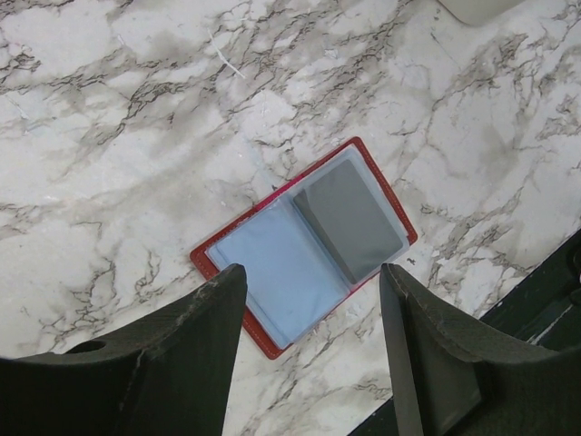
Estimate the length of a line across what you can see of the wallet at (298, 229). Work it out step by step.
Real size ~ 10.0 cm
Opposite edges: (271, 194), (350, 294)
Size in pixels = sqrt((350 - 271)**2 + (294 - 194)**2) = 127 px
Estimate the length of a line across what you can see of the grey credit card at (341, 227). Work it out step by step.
Real size ~ 5.4 cm
Opposite edges: (321, 242), (377, 202)
Size in pixels = sqrt((377 - 321)**2 + (242 - 202)**2) = 69 px
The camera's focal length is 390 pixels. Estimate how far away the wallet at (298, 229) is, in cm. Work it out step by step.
Distance = focal length * real size / size in pixels = 390 * 10.0 / 127 = 30.7 cm
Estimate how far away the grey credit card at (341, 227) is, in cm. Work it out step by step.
Distance = focal length * real size / size in pixels = 390 * 5.4 / 69 = 30.5 cm
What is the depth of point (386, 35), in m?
0.323
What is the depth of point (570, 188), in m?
0.413
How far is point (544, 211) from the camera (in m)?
0.401
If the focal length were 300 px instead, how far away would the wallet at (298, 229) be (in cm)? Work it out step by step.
Distance = focal length * real size / size in pixels = 300 * 10.0 / 127 = 23.6 cm
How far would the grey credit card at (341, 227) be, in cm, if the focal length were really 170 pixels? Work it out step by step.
Distance = focal length * real size / size in pixels = 170 * 5.4 / 69 = 13.3 cm
